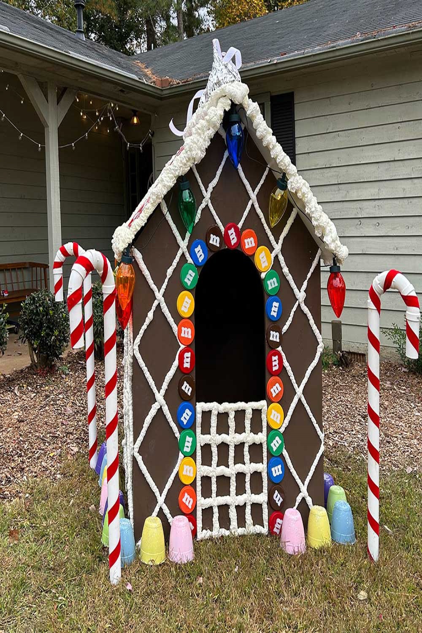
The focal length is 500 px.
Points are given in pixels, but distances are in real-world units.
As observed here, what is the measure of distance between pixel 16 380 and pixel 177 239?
3.73 m

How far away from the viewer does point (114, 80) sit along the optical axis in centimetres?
662

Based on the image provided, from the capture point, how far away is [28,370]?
18.9ft

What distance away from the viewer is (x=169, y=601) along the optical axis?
7.25ft

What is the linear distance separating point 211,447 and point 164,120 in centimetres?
666

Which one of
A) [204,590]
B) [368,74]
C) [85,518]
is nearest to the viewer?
[204,590]

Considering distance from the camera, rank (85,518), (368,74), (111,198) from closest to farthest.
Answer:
(85,518), (368,74), (111,198)

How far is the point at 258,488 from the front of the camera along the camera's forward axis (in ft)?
8.88

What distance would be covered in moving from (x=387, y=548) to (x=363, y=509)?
41 cm

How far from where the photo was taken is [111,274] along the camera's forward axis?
7.66ft

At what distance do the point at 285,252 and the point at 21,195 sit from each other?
6974 millimetres

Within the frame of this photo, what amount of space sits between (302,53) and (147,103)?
2687mm

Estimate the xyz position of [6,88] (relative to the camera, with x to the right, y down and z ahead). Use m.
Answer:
(-3.12, -3.48, 7.56)

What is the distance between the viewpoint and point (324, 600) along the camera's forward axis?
222 centimetres

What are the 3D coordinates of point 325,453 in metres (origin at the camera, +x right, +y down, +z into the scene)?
(0.91, 1.09, 3.91)

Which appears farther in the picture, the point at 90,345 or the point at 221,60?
the point at 90,345

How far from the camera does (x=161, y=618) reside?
211 centimetres

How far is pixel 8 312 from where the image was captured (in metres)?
8.05

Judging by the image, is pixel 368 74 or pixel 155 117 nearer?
pixel 368 74

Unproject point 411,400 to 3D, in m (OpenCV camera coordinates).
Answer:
(2.06, 0.86, 5.08)

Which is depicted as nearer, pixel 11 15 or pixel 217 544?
pixel 217 544

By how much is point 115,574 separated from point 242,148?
7.00 feet

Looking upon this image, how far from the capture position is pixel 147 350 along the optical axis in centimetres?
249
